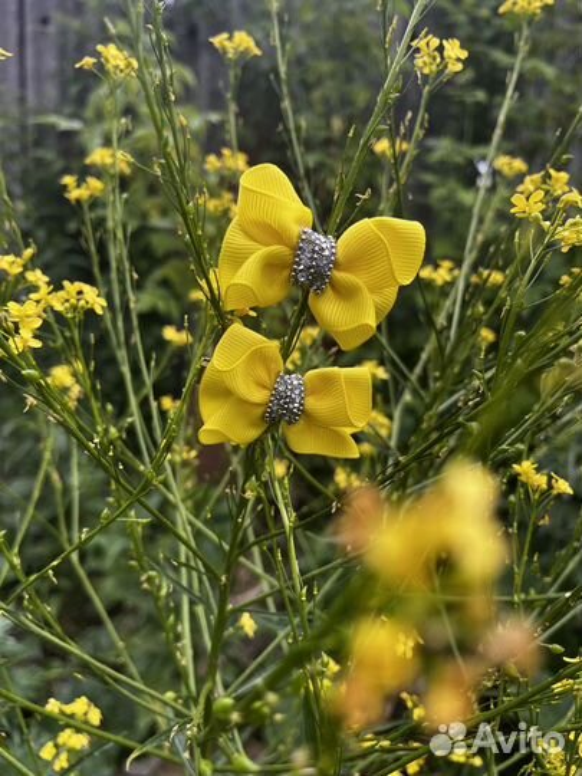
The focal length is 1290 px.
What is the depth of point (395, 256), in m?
0.386
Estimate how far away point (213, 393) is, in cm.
39.5
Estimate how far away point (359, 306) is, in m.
0.390
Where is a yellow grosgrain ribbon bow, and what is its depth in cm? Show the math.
Location: (278, 247)
Edge pixels: (227, 230), (410, 282)
Size in the image = √((410 - 227)² + (282 - 230)²) = 190 px
True size ≈ 5.7 cm
Distance from the camera = focal length · true size / size in the image = 1290 · 5.7 / 190 = 38.7 cm
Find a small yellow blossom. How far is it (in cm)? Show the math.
Location: (236, 45)
Edge pixels: (209, 39), (262, 52)
Size in the image = √((262 - 209)² + (52 - 39)²) = 55 px
True size ≈ 2.5 cm
Distance from the camera = focal length · true size / size in the image = 1290 · 2.5 / 55 = 58.6 cm
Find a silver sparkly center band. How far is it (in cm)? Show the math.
Location: (313, 260)
Edge pixels: (311, 291), (316, 232)
Size in the image = √((316 - 311)² + (291 - 232)²) = 59 px
True size ≈ 1.8 cm
Distance from the camera = focal length · true size / size in the image = 1290 · 1.8 / 59 = 39.4 cm
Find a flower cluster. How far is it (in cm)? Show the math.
Location: (69, 735)
Edge pixels: (52, 768), (86, 697)
Size in the image = √((86 - 52)² + (768 - 697)²) = 79 px
True size ≈ 2.9 cm
Distance from the camera = focal length · true size / size in the image = 1290 · 2.9 / 79 = 47.4 cm
